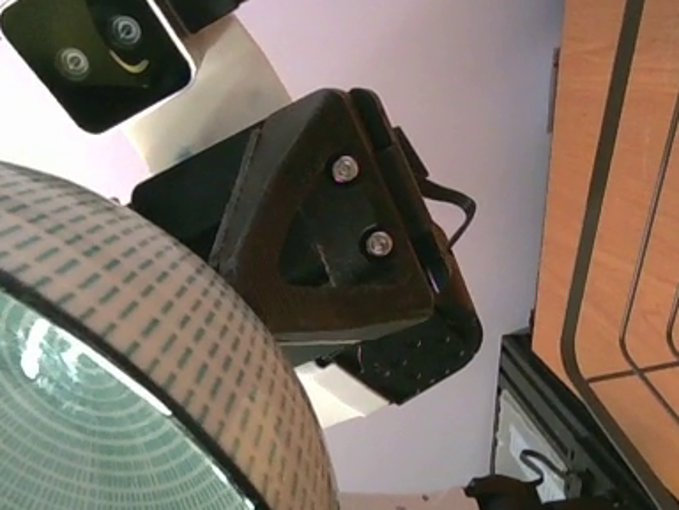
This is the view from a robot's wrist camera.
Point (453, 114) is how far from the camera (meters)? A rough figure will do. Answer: Somewhere near 0.76 m.
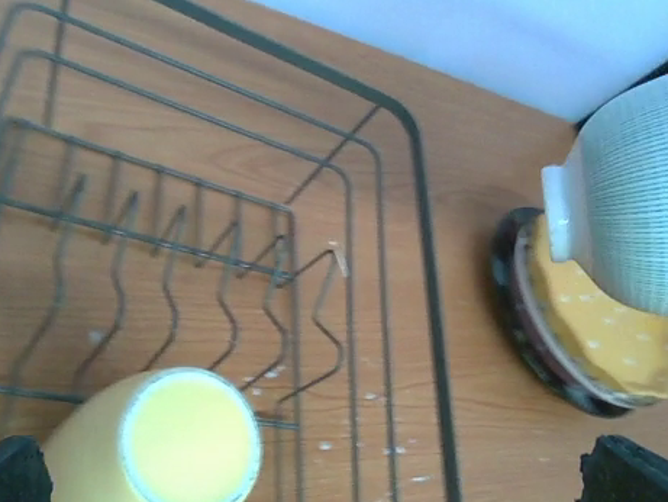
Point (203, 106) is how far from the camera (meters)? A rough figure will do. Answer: Somewhere near 0.45 m.
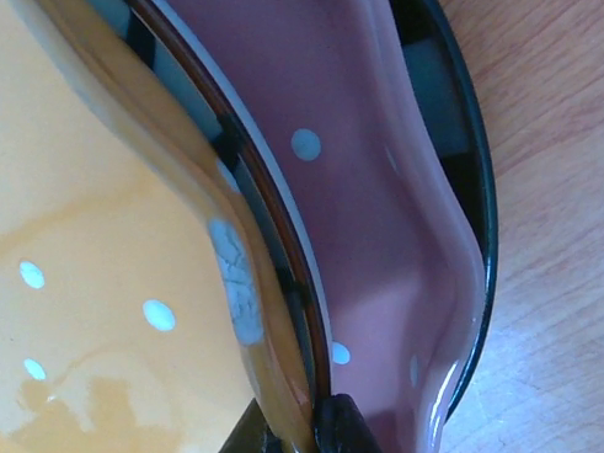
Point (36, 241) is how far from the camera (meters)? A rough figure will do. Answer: Somewhere near 0.14 m.
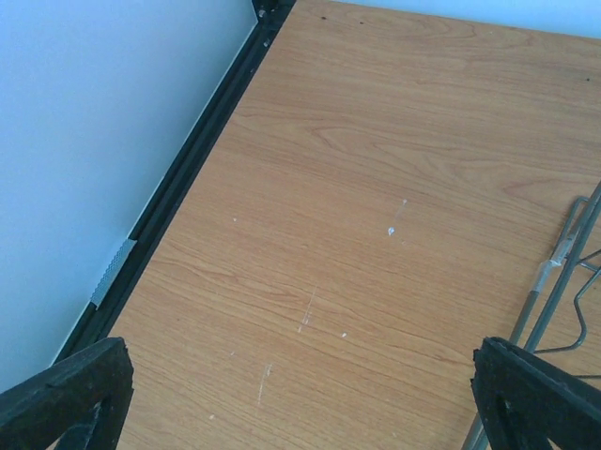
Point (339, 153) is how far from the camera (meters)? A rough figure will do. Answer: Somewhere near 0.40 m.
